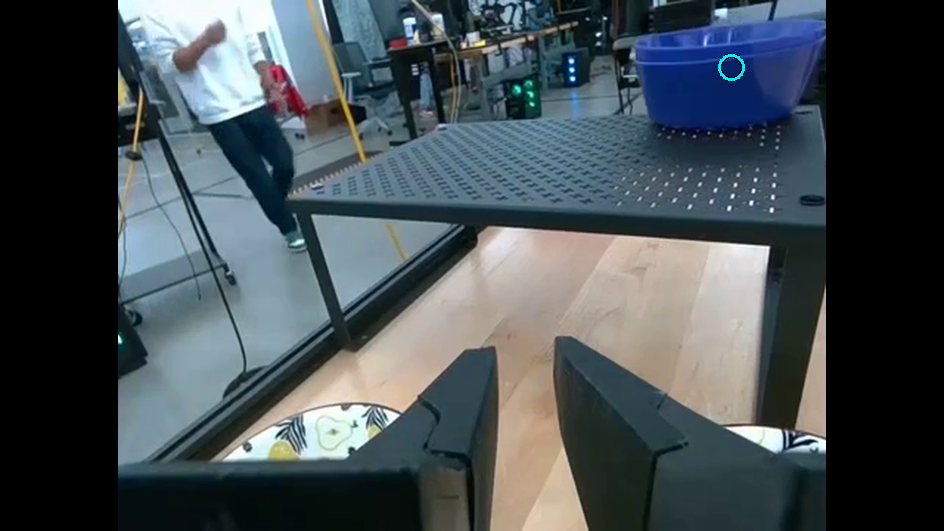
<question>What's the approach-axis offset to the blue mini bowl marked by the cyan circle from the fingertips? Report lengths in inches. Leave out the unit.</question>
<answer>7.4</answer>
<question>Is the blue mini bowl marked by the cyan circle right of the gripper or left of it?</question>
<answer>right</answer>
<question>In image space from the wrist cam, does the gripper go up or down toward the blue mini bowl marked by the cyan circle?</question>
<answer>up</answer>
